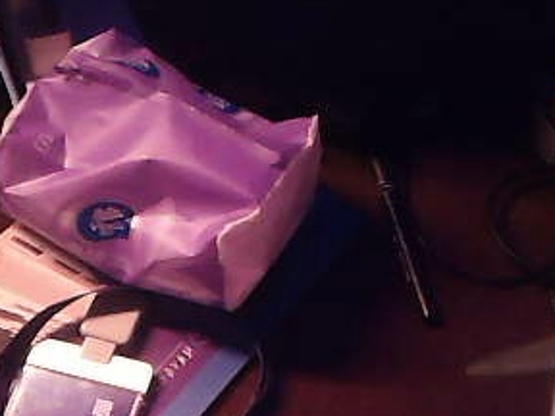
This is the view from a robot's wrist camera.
1. Confirm or deny: the purple plastic bag is wider than 8cm.
a: Yes
b: No
a
